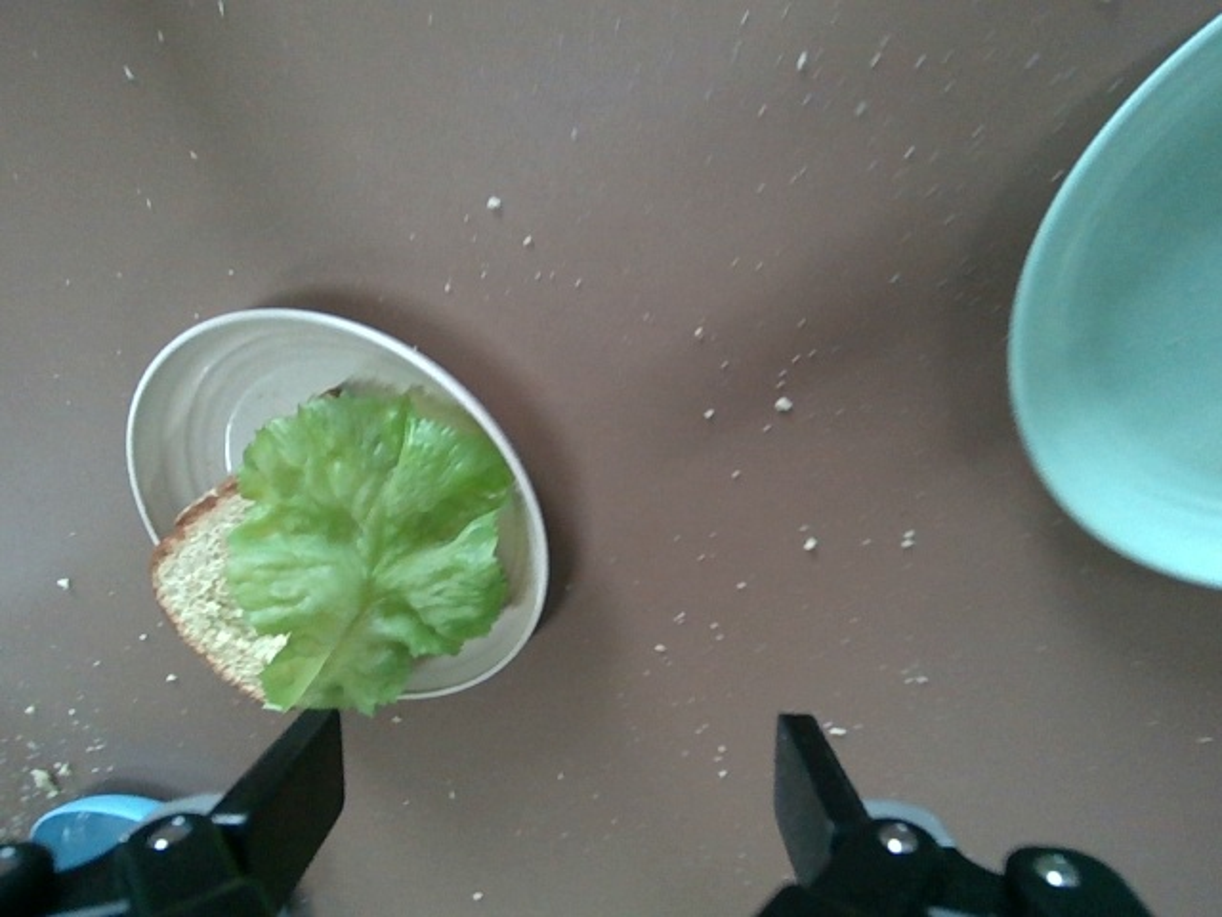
Bucketing x into two bins where bin 0 is the left half, which does the lettuce leaf fall in, column 0 or column 1?
column 0
For the slowest grab of the mint-green plate at [1117, 306], should the gripper parked at the right or left edge of the picture be used?
left
